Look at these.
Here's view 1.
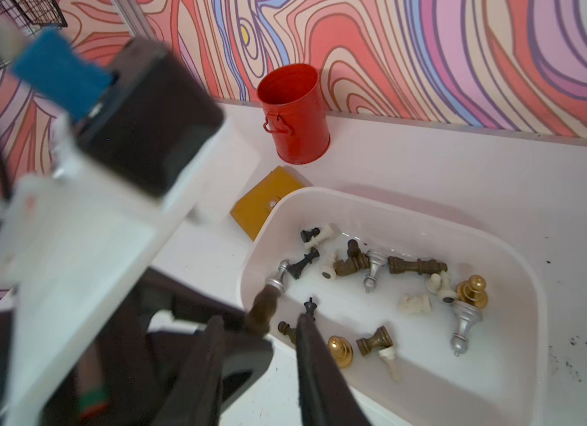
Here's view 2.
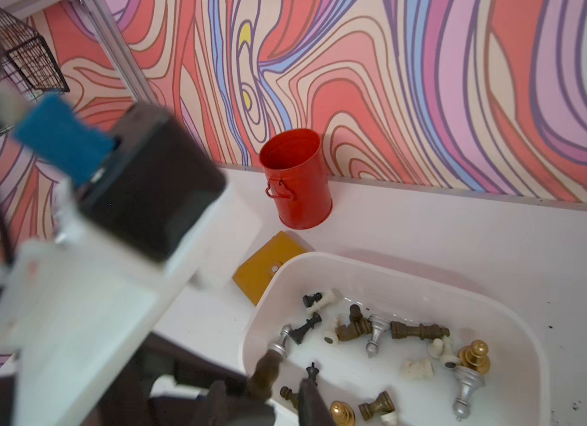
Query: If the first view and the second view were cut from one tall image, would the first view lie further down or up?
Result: down
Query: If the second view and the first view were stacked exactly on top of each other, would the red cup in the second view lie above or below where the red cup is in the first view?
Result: below
